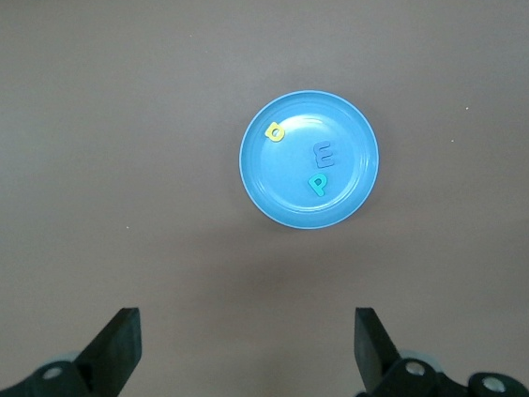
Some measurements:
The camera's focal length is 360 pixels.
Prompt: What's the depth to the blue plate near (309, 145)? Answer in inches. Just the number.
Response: 20.9

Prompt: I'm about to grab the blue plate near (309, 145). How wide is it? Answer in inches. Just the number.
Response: 7.8

